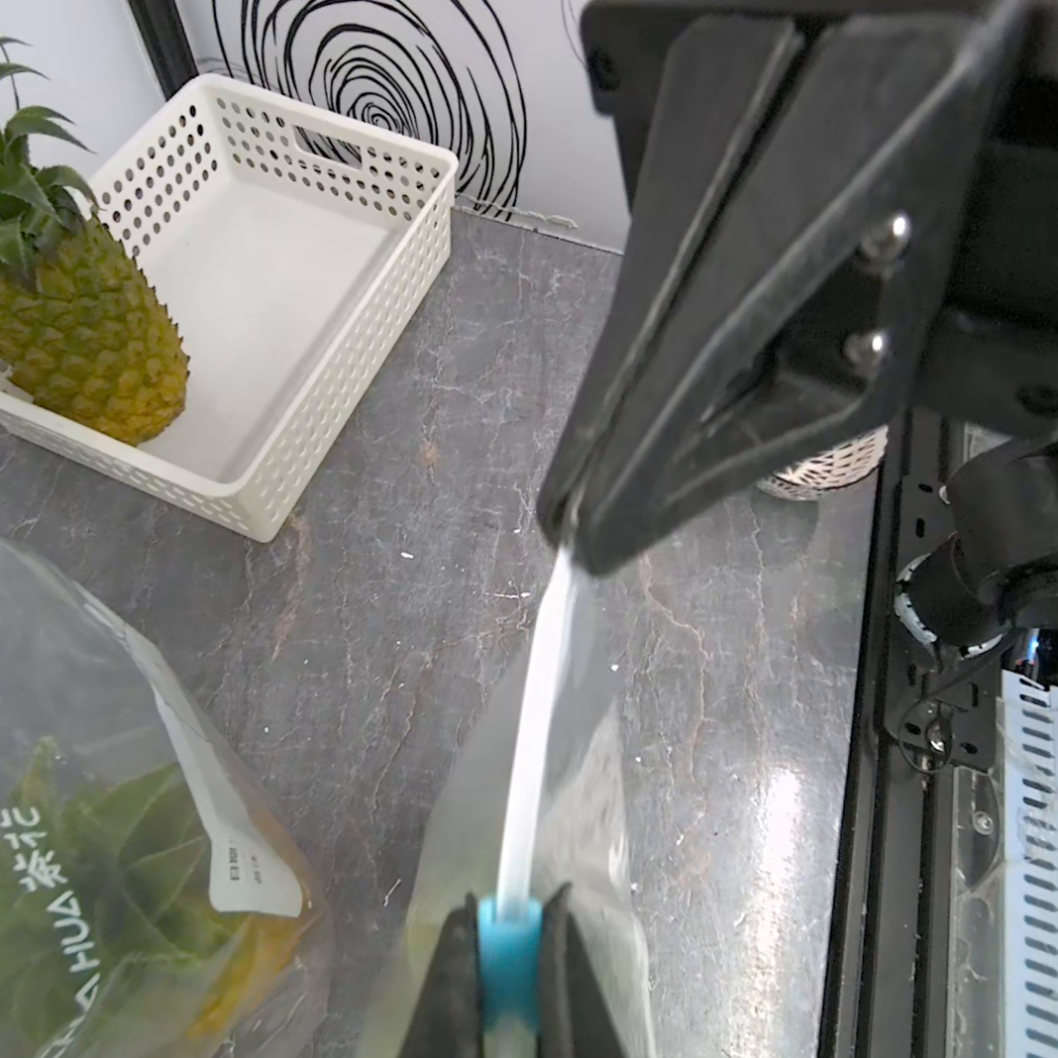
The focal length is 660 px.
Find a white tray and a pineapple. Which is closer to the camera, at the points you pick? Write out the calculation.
White tray: at (290, 248), depth ≈ 60.1 cm
Pineapple: at (72, 314), depth ≈ 40.8 cm
Compare the depths: 40.8 < 60.1
Closer to the camera: pineapple
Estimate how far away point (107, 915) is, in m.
0.191
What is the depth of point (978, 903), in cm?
38.8
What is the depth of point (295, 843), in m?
0.376
